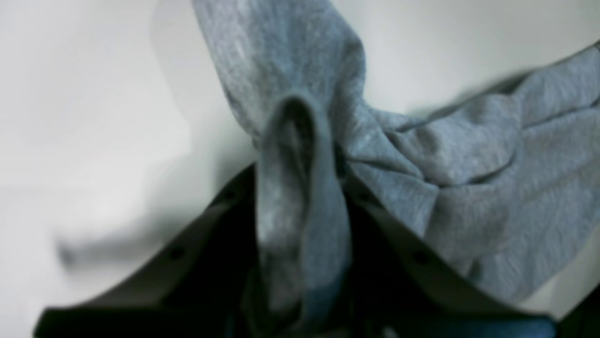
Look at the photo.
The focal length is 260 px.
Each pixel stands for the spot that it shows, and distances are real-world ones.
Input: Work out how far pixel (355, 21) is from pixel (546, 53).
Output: 15.0 cm
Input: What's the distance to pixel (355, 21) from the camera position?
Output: 13.2 cm
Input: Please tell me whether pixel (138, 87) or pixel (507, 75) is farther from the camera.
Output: pixel (507, 75)
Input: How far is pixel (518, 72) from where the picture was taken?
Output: 17.0 cm
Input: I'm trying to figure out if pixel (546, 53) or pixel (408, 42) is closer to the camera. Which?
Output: pixel (408, 42)
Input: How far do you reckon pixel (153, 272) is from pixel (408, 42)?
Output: 15.7 cm
